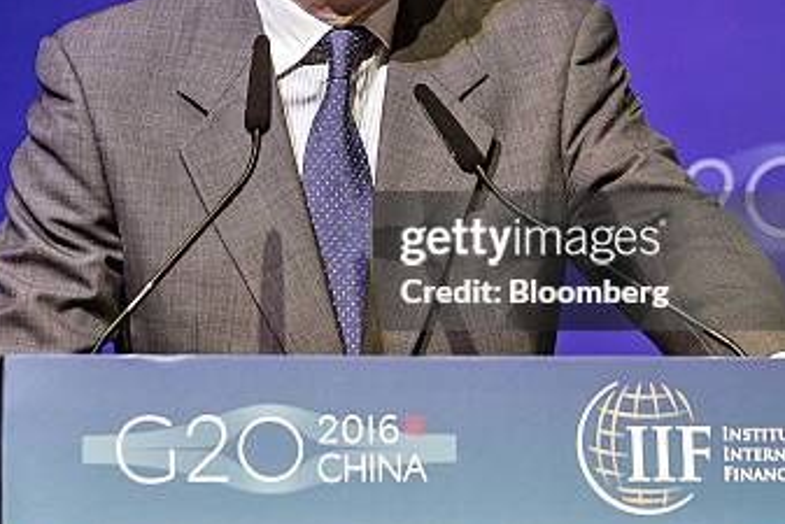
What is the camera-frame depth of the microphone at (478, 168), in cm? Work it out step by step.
Edge pixels: (414, 87), (740, 357)
True span parallel to the image plane ≈ 44.5 cm
Apparent span = √((740 - 414)² + (357 - 87)²) = 423 px
Focal length ≈ 4530 px
Distance from the camera = focal length × true span / apparent span = 4530 × 44.5 / 423 = 476.6 cm
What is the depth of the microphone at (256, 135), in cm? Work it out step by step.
Edge pixels: (266, 38), (98, 353)
True span parallel to the image plane ≈ 37.4 cm
Apparent span = √((266 - 98)² + (353 - 38)²) = 357 px
Distance from the camera = focal length × true span / apparent span = 4530 × 37.4 / 357 = 474.6 cm
